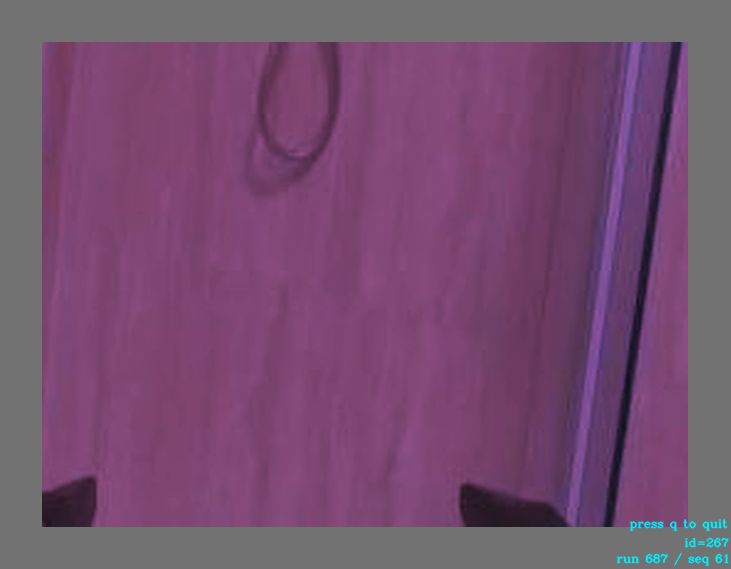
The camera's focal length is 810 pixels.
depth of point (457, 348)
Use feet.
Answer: The z-distance from the camera to point (457, 348) is 3.9 feet.
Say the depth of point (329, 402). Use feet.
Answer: In camera coordinates, point (329, 402) has a depth of 4.0 feet.
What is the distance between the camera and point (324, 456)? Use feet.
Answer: Measured from the camera, point (324, 456) is 4.0 feet away.
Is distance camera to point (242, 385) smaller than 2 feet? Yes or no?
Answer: No.
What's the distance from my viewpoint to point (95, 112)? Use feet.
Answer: The camera sees point (95, 112) at a depth of 4.1 feet.
